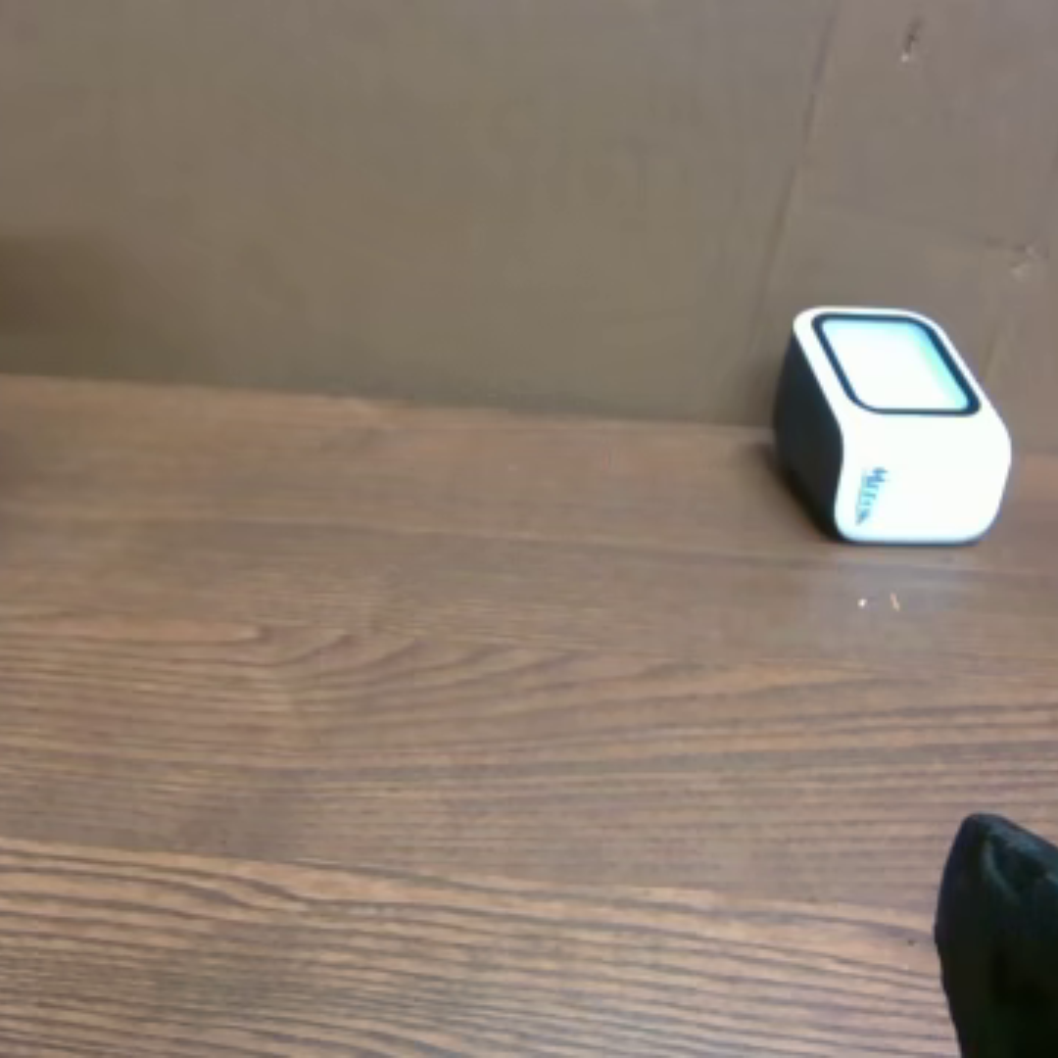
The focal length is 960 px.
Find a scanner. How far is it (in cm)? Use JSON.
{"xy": [897, 430], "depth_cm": 47.0}
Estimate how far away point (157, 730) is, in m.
0.350
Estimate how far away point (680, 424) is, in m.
0.617
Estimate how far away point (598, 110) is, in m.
0.539
